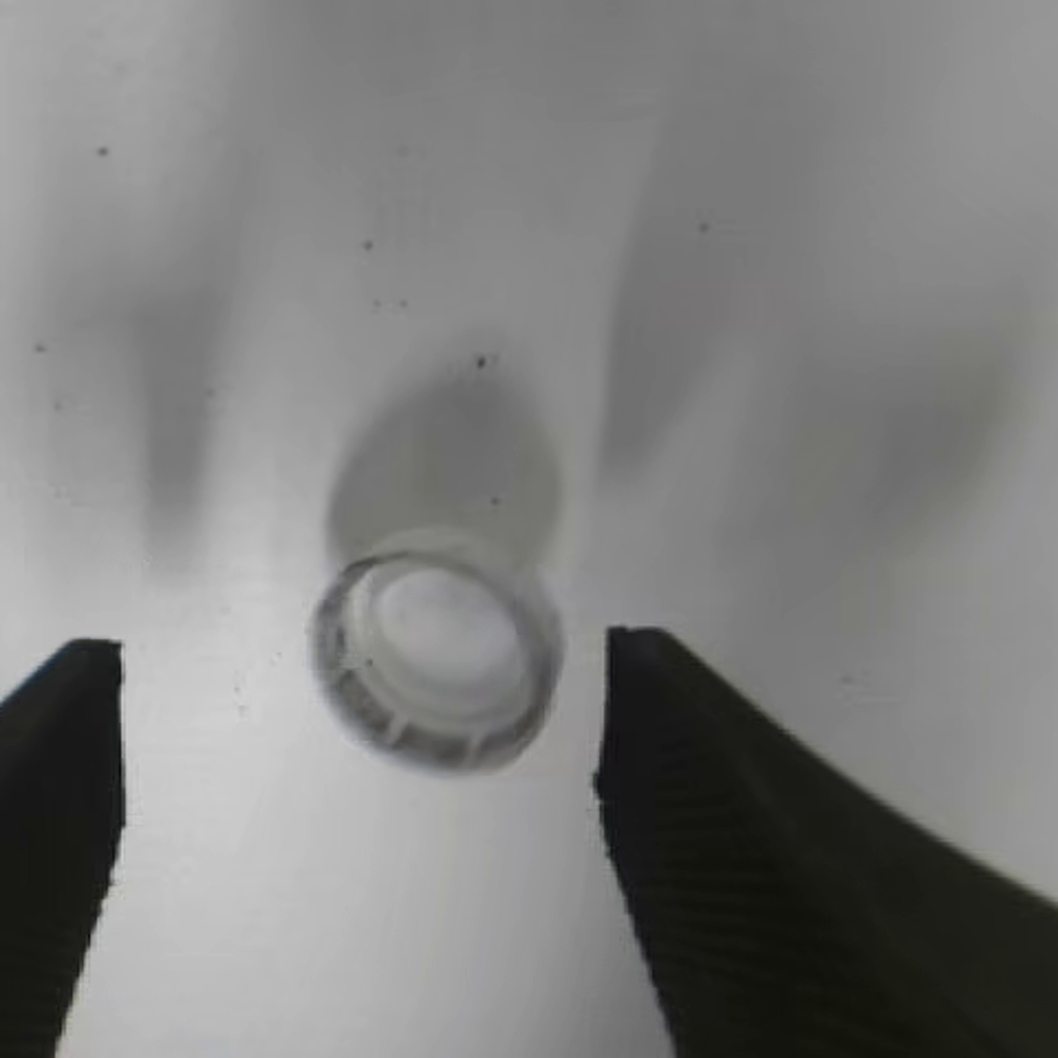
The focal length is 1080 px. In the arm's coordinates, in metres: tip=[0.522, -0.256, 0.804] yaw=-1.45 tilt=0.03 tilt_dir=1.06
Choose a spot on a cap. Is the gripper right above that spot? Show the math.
Cap: at (437, 653)
Going straight down, the gripper lands at: (368, 615)
Error right in the picture ≈ 0.008 m
Error up in the picture ≈ -0.005 m
Picture right, in the arm's axes = (cos(yaw), sin(yaw)) = (cos(-1.45), sin(-1.45)) = (0.121, -0.993)
Picture up, in the arm's axes = (-sin(yaw), cos(yaw)) = (0.993, 0.121)
Move = error right × picture right + error up × picture up = 0.008 × (0.121, -0.993) + (-0.005) × (0.993, 0.121) = (-0.004, -0.009) m
Target = tip + move = (0.522, -0.256) + (-0.004, -0.009) = (0.518, -0.265) m
Length of the move = √((-0.004)² + (-0.009)²) = 0.010 m
Lined up (within 0.02 m)? 0.010 < 0.02, so yes
